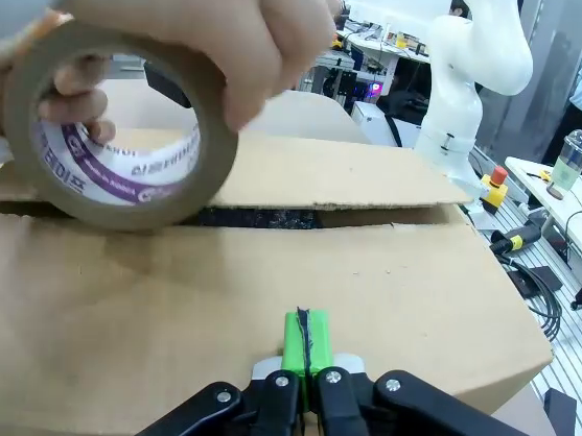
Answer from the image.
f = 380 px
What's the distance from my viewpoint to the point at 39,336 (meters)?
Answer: approximately 0.127 m
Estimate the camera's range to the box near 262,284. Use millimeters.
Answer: approximately 173 mm
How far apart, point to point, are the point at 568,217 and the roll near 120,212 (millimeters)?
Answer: approximately 959 mm
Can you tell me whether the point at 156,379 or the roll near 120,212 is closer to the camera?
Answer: the point at 156,379
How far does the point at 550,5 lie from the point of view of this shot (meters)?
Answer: approximately 2.089 m
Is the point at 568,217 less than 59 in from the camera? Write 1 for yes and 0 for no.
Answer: 1
